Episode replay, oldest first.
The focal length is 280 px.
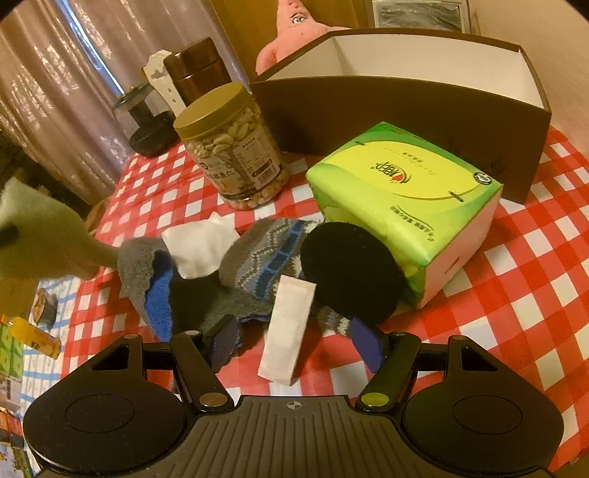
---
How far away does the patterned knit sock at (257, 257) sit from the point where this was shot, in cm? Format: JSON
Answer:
{"estimate_cm": 24.4}
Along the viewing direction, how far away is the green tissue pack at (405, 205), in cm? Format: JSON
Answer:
{"estimate_cm": 16.5}
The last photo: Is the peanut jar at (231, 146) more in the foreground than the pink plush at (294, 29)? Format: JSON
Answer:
{"estimate": true}
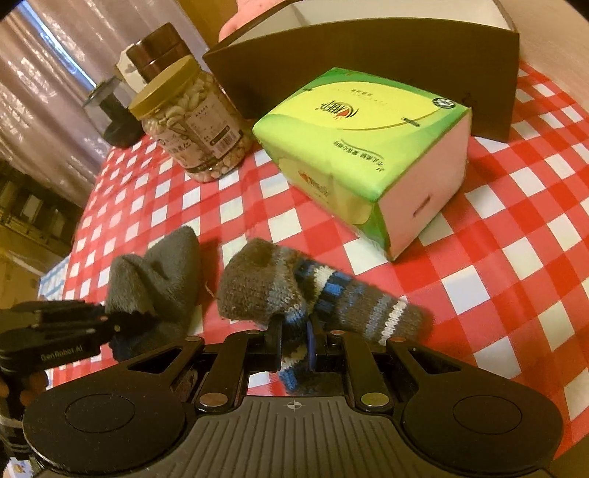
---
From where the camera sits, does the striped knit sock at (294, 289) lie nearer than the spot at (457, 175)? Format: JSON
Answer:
{"estimate": true}
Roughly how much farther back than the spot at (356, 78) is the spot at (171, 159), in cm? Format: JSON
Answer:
{"estimate_cm": 22.0}
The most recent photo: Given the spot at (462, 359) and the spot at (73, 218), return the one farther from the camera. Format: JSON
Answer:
{"estimate": "spot at (73, 218)"}
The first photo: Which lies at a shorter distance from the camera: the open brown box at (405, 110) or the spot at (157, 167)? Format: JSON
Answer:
{"estimate": "open brown box at (405, 110)"}
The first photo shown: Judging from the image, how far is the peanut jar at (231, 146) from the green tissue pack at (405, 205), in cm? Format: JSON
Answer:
{"estimate_cm": 19.1}
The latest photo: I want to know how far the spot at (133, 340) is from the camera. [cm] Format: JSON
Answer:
{"estimate_cm": 19.7}
